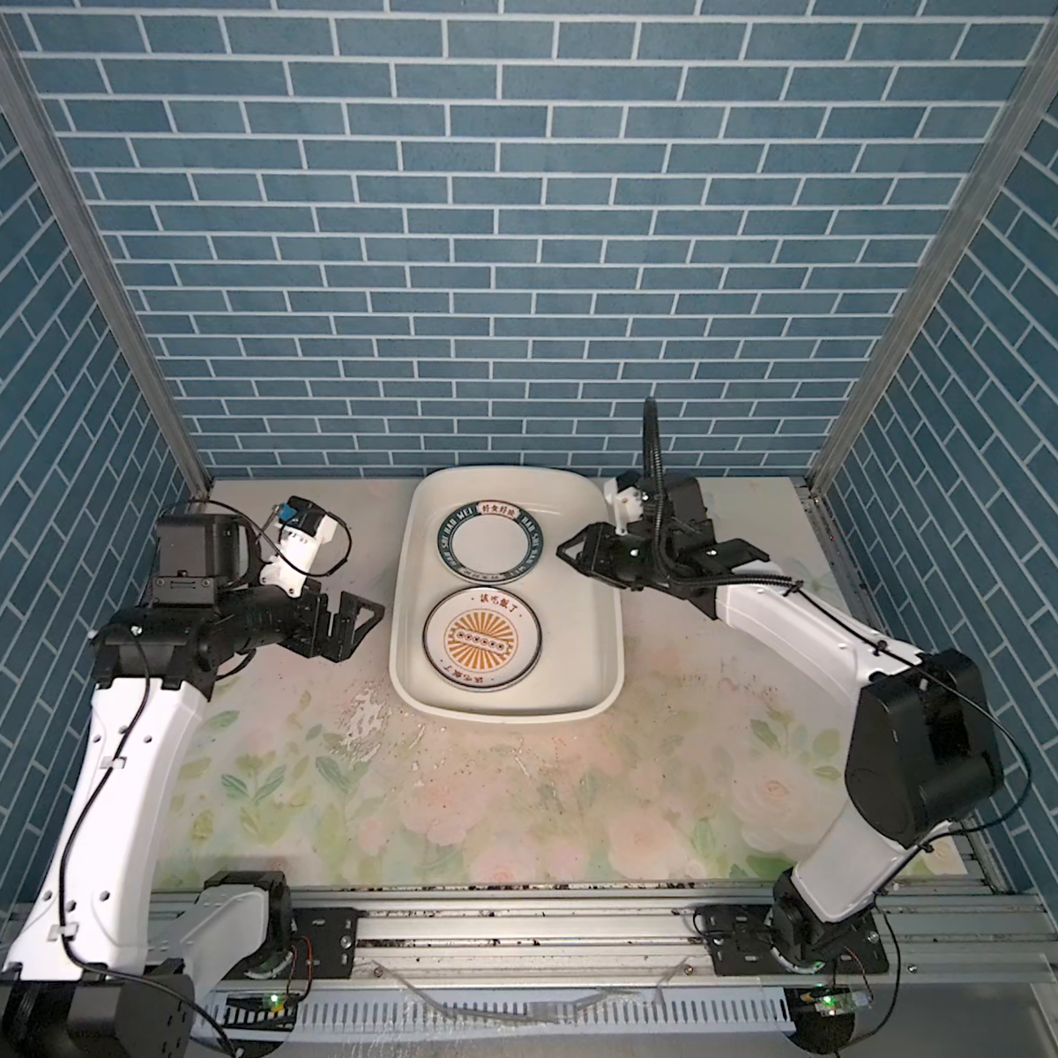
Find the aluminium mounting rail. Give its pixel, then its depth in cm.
(450, 948), 76.4 cm
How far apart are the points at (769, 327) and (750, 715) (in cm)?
60.2
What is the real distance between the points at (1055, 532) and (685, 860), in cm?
58.6
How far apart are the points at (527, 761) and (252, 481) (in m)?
0.754
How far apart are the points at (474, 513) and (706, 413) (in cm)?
45.2
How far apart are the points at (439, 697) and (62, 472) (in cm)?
59.8
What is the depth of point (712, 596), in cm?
64.8
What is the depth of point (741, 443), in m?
1.214
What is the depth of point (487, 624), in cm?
100.1
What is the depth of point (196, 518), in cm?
53.4
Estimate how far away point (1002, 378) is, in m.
0.839
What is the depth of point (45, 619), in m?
0.831
